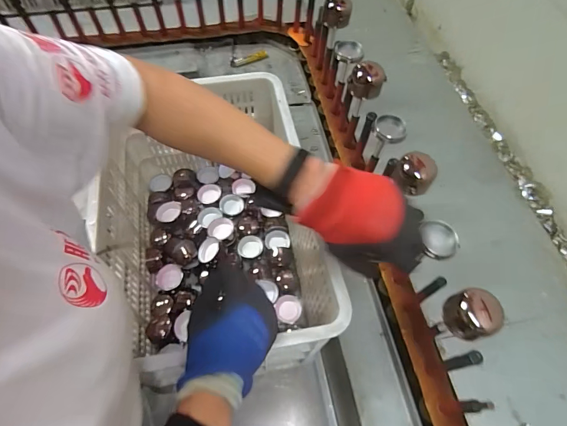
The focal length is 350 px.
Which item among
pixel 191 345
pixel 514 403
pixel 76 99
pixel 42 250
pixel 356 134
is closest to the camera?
pixel 42 250

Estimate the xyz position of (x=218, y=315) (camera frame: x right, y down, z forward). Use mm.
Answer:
(-72, 114, 394)

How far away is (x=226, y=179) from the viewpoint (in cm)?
87.4

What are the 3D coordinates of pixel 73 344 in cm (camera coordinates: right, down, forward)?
(-13.5, 8.4, 22.7)

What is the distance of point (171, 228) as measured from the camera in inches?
32.15

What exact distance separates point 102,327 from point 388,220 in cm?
27.6

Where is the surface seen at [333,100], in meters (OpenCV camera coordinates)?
(0.113, -0.256, 0.805)

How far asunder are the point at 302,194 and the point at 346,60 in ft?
1.289

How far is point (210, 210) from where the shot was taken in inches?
32.53

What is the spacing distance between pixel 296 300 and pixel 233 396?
1.262 ft

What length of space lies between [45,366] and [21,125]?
0.170m

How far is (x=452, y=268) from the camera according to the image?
0.660m

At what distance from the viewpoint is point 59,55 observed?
0.288 metres

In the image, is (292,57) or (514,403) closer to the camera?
(514,403)

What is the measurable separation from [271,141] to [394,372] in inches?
16.53

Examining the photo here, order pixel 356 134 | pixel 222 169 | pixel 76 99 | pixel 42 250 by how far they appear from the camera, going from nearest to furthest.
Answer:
1. pixel 42 250
2. pixel 76 99
3. pixel 356 134
4. pixel 222 169

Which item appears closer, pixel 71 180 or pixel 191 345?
pixel 71 180

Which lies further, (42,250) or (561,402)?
(561,402)

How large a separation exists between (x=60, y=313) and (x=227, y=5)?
2.910 feet

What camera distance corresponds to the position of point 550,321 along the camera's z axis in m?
0.606

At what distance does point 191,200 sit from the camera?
841 millimetres

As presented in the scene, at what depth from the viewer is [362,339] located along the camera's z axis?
59.5cm

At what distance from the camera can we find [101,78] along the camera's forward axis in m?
0.319
